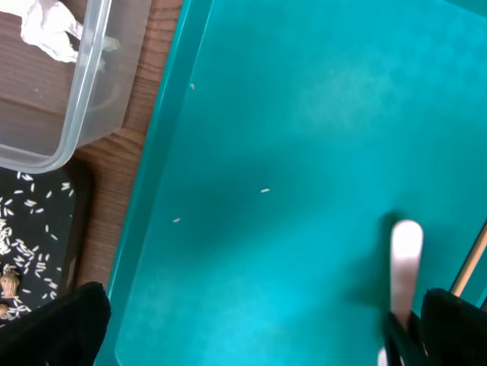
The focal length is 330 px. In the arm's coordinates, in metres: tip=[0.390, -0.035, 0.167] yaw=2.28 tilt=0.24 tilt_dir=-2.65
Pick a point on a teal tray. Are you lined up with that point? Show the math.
Teal tray: pixel (364, 106)
Going straight down, the gripper lands at: (253, 179)
Error right in the image ~ 0.085 m
Error up in the image ~ 0.058 m
Image right, in the arm's axes = (cos(yaw), sin(yaw)) = (cos(2.28), sin(2.28)) = (-0.651, 0.759)
Image up, in the arm's axes = (-sin(yaw), cos(yaw)) = (-0.759, -0.651)
Move = error right * image right + error up * image up = 0.085 * (-0.651, 0.759) + 0.058 * (-0.759, -0.651) = (-0.099, 0.027) m
New position = tip + move = (0.390, -0.035) + (-0.099, 0.027) = (0.291, -0.008) m
Distance to move = sqrt((-0.099)**2 + 0.027**2) = 0.103 m
Lined up (within 0.02 m)? 0.103 >= 0.02, so no
